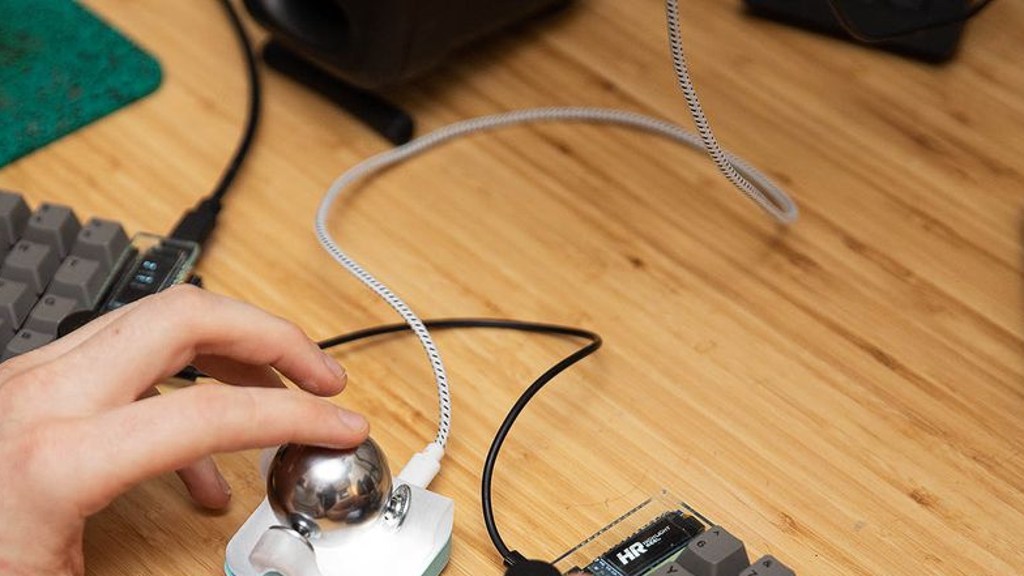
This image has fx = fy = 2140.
Determine whether the shiny metal ball at pixel [328, 489] is narrower than 70 mm. Write 1 for yes and 0 for no. 1
How far away does the shiny metal ball at pixel [328, 489] sit from the point where this was shot in mm? Reply in plain English. As far as I can tell, the shiny metal ball at pixel [328, 489] is 628 mm from the camera.
